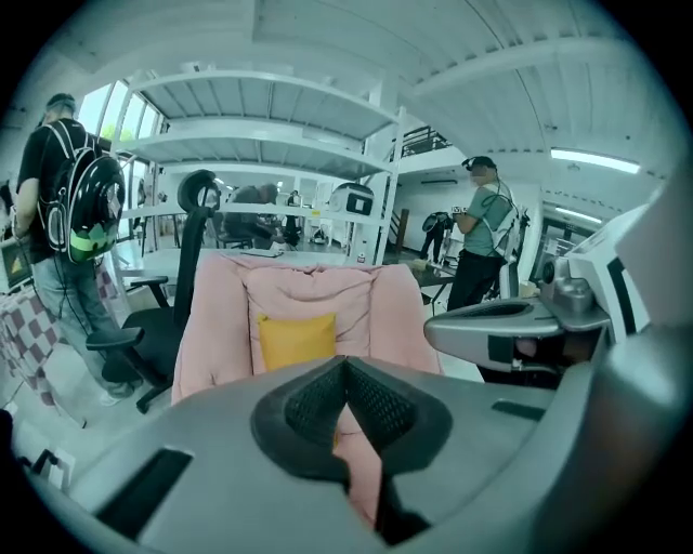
distance to point (200, 190) minus distance to point (239, 355)	140 millimeters
distance to point (367, 267) minus distance to point (223, 312)	191 millimeters
straight-line distance point (211, 154) to point (377, 198)	1328 millimeters
deeper of point (220, 346) and point (377, 198)	Point (377, 198)
range to point (211, 154)	845 millimeters
